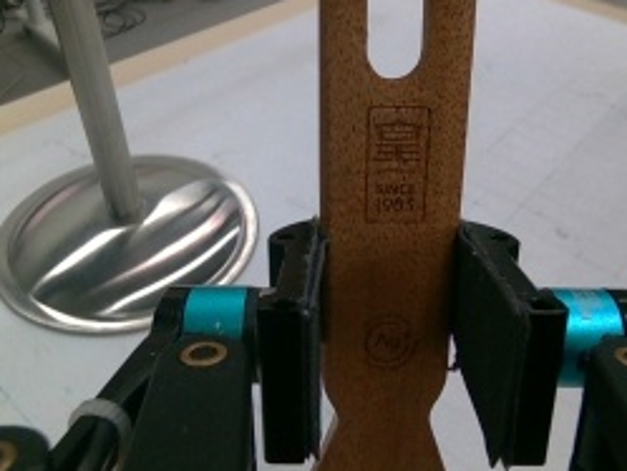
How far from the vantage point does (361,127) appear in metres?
0.085

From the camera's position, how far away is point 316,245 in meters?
0.089

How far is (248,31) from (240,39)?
19mm

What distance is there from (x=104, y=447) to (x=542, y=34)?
0.615 meters

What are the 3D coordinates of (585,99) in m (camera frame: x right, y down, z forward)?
(0.235, -0.118, 0.463)

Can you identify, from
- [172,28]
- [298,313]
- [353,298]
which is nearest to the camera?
[298,313]

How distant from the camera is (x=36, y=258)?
29.2 cm

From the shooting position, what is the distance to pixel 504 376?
0.232ft

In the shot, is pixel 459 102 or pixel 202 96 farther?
pixel 202 96

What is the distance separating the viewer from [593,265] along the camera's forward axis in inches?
12.36

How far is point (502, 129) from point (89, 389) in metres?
0.338

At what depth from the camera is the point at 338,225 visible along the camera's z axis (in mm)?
91

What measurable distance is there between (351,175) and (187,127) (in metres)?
0.339

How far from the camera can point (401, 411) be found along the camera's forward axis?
95 millimetres

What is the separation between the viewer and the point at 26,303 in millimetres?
274

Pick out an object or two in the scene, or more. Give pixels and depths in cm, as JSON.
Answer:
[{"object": "handle", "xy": [394, 192], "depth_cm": 8.9}]

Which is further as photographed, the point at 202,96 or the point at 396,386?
the point at 202,96

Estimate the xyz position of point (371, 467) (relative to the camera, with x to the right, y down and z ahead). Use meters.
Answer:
(0.010, 0.041, 0.095)
